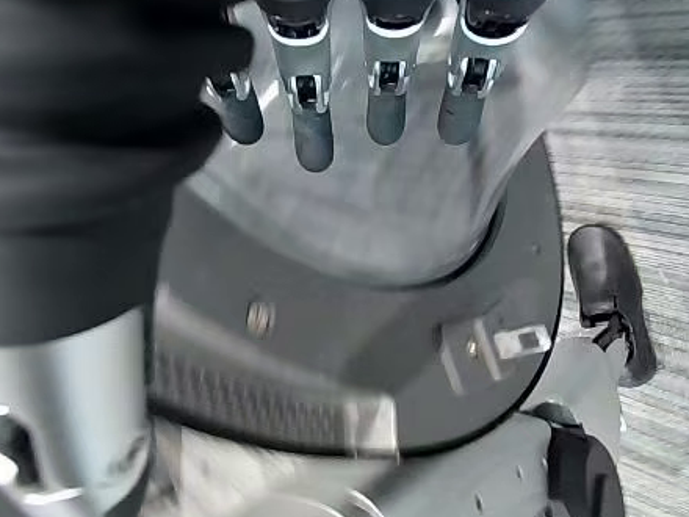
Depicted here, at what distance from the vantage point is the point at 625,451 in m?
0.586

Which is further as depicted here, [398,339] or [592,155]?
[592,155]

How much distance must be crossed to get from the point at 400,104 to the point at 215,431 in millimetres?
126

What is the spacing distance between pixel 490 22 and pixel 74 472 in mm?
126

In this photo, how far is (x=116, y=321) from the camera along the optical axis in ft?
0.215

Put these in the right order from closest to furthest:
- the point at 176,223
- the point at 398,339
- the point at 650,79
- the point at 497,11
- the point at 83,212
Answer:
1. the point at 83,212
2. the point at 497,11
3. the point at 176,223
4. the point at 398,339
5. the point at 650,79

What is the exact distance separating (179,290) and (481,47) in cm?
12.0

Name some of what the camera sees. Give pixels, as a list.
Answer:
- door (385, 323)

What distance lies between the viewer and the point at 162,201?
0.214 feet

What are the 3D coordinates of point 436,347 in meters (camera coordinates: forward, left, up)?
(0.228, -0.042, -0.041)

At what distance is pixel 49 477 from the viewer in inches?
2.75

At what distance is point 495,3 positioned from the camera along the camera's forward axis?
10.7 cm

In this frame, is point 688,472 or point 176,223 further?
point 688,472

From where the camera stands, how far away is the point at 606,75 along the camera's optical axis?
1.766 feet

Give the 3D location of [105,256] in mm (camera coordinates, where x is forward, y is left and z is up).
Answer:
(61, 29, 0)

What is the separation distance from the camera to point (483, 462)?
0.224 metres

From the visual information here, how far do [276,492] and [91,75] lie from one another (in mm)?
165

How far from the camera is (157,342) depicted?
0.157 metres
